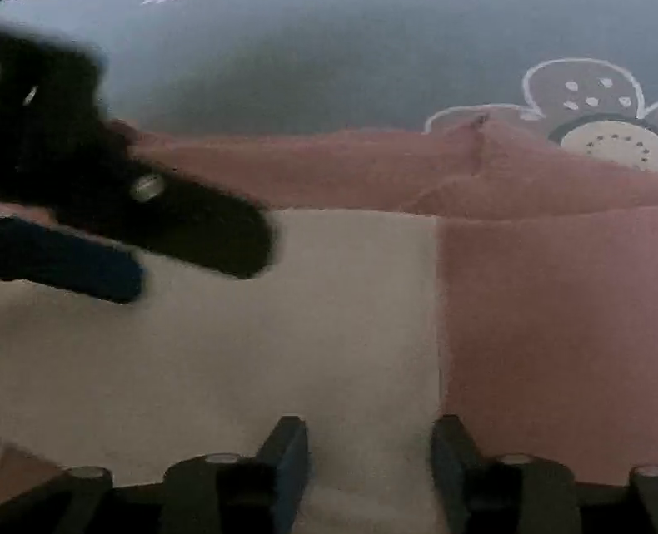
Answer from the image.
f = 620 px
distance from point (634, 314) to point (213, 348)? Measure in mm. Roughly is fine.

125 millimetres

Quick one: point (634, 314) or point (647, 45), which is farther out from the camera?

point (647, 45)

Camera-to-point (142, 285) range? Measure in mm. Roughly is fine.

206 millimetres

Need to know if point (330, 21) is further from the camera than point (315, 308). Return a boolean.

true

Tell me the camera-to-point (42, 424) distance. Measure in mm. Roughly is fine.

174 millimetres

